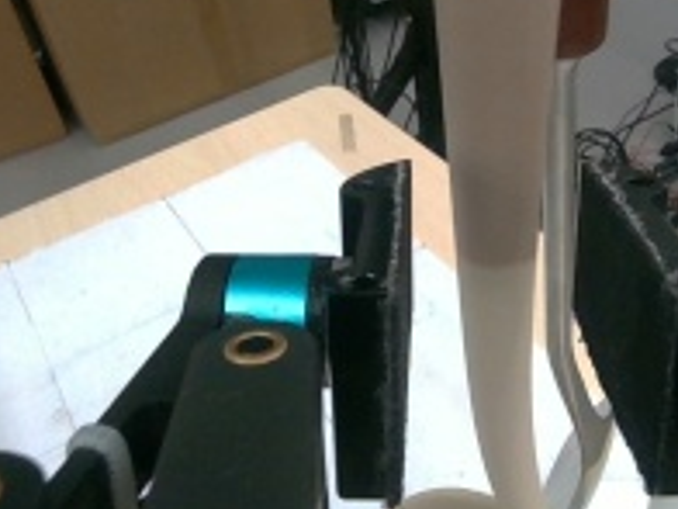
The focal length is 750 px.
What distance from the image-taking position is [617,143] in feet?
5.351

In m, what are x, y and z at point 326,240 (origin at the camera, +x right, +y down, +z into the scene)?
(-0.008, -0.011, 0.574)

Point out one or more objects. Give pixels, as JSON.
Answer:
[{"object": "pale cream wooden spoon", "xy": [499, 129]}]

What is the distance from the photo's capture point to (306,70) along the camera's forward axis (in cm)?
217.6

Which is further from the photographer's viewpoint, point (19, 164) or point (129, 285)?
point (19, 164)

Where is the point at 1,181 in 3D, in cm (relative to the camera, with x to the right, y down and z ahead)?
(-81.4, -18.2, 191.5)

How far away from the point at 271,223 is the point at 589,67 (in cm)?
164.1

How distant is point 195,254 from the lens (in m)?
0.588

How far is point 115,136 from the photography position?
2006mm

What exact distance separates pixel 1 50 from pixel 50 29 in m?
0.149

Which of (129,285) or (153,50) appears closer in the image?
(129,285)

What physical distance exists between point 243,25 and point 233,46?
0.063 metres

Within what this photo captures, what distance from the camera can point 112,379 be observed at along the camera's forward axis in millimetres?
507

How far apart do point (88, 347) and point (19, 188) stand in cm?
148.7

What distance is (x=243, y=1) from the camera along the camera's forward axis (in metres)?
1.981

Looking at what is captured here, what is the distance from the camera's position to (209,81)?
2.055 metres

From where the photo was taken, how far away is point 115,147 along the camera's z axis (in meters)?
1.970

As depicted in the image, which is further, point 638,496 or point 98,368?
point 98,368
